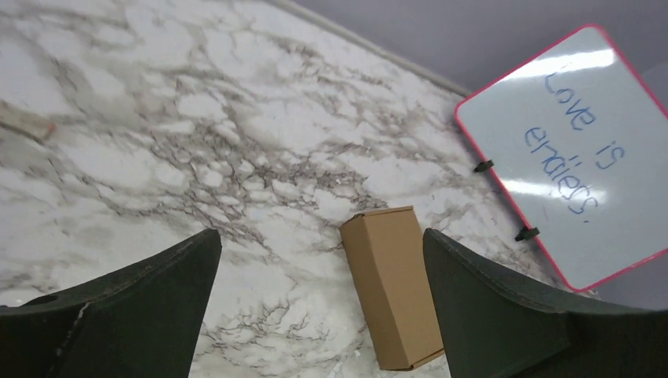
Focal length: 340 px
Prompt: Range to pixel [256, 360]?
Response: About 0.337 m.

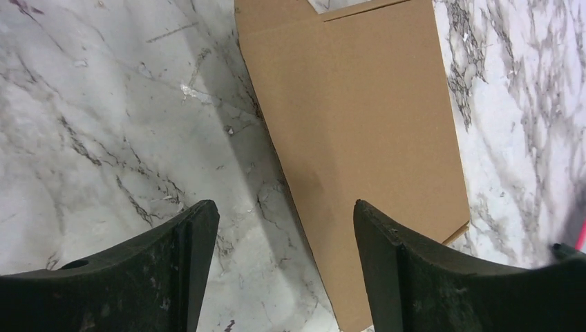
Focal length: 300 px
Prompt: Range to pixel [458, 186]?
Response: About 0.224 m.

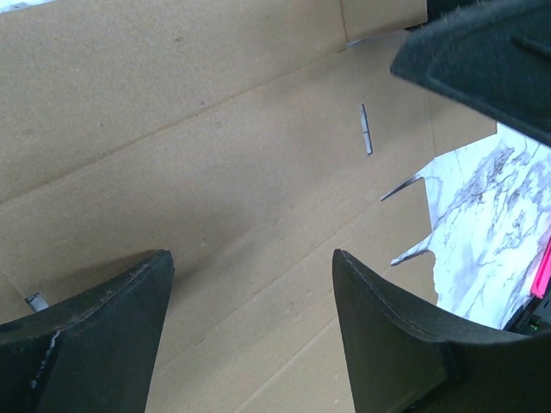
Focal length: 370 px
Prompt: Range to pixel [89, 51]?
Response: About 0.122 m.

